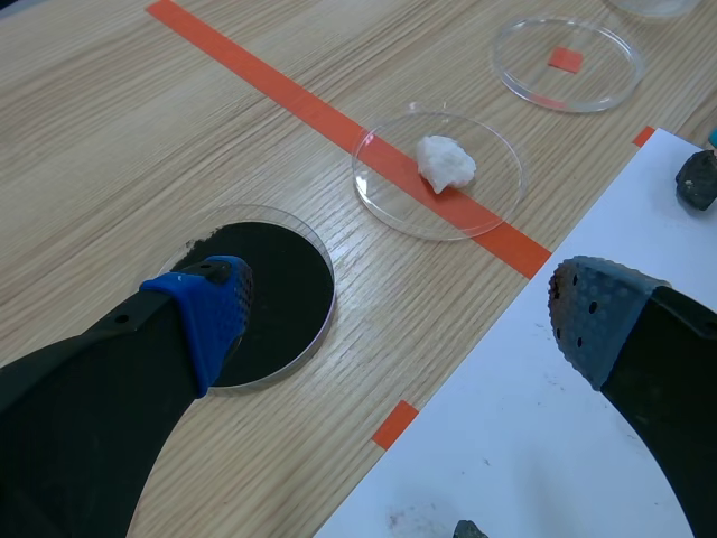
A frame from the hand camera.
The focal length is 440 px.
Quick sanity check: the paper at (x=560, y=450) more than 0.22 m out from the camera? no
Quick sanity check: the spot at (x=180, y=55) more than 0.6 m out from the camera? no
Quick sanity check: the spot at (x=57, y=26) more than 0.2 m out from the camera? yes
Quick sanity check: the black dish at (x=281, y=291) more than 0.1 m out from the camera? yes
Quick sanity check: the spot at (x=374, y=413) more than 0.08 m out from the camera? yes
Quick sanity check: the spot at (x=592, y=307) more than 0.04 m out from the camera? yes
